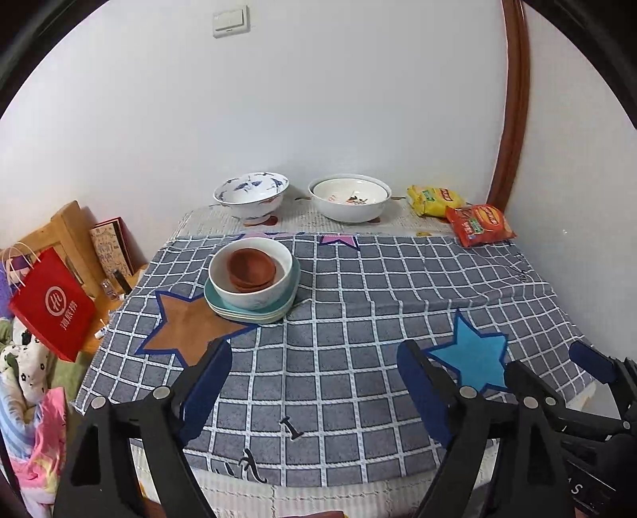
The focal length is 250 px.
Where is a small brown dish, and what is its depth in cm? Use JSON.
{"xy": [251, 267], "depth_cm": 36.5}
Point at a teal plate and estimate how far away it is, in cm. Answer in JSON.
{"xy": [209, 295], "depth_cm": 34.3}
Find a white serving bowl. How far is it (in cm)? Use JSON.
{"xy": [217, 270], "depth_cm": 33.8}
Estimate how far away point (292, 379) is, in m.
0.285
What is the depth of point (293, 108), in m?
0.495
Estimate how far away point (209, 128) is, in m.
0.503
